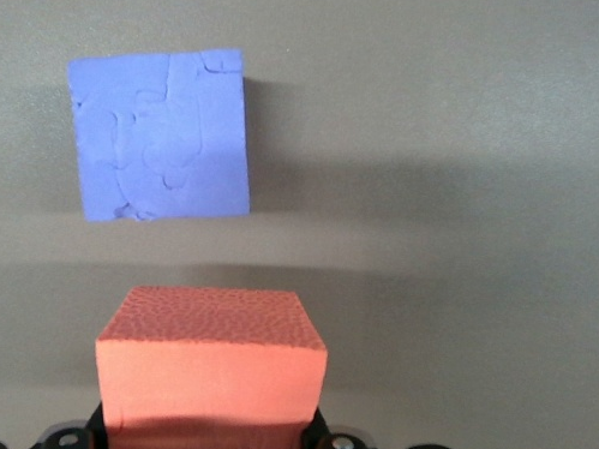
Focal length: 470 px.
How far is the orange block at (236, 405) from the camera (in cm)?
12.4
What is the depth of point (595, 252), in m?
0.237
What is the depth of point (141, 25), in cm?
21.4
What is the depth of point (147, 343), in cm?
11.4
